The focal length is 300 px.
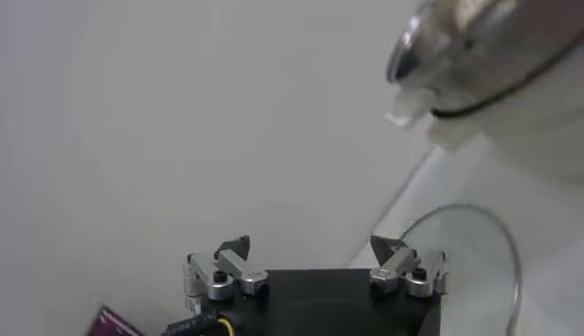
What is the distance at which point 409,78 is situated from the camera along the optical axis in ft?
0.979

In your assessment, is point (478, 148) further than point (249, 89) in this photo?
No

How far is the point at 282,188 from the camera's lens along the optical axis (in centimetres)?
68.8

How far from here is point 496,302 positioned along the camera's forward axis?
0.329 m

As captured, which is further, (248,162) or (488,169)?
(248,162)

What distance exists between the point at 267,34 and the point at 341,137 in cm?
26.3

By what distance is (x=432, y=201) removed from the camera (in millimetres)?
547

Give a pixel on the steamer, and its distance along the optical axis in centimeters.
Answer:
[475, 46], 23.1 centimeters

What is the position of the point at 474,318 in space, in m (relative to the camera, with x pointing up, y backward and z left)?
(-0.170, -0.343, -0.208)

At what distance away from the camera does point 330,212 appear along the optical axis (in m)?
0.696

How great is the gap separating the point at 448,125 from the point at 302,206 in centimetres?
41.3

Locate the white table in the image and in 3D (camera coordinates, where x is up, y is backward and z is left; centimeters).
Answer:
[429, 179], at (-1.7, -59.1, -26.6)

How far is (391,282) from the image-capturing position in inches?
6.11

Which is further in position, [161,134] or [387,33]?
[161,134]

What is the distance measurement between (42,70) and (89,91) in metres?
0.105

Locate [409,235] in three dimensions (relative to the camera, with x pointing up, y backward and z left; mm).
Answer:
(-118, -552, -211)

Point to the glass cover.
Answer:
(493,242)

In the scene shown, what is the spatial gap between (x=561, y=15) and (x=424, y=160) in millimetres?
468

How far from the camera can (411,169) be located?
2.189ft

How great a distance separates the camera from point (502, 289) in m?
0.331
